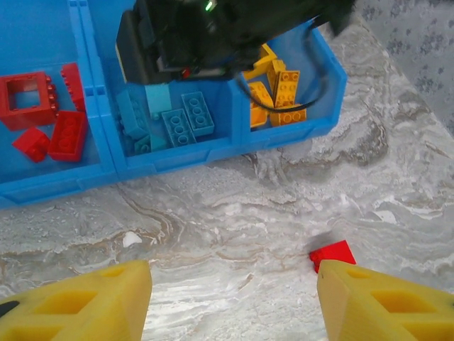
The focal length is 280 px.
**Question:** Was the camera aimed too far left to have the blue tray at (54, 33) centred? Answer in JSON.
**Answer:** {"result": "no"}

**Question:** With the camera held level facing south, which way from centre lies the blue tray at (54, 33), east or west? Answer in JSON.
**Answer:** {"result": "east"}

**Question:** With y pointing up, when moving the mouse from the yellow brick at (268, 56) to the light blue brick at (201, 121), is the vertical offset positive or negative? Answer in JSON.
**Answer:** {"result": "negative"}

